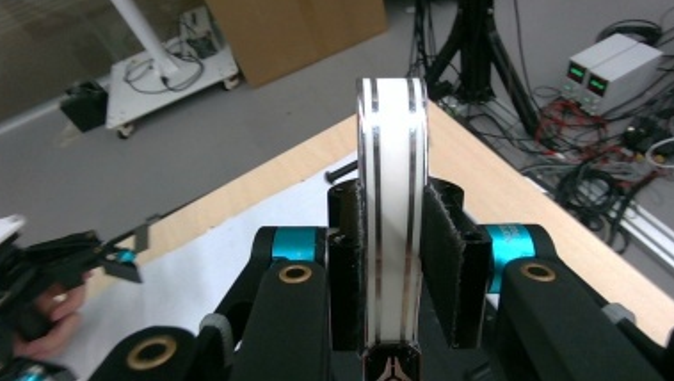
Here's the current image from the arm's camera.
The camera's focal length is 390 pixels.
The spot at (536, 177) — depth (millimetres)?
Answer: 1138
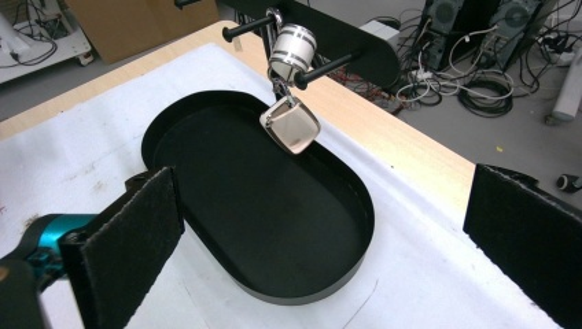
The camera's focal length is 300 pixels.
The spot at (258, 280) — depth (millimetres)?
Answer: 267
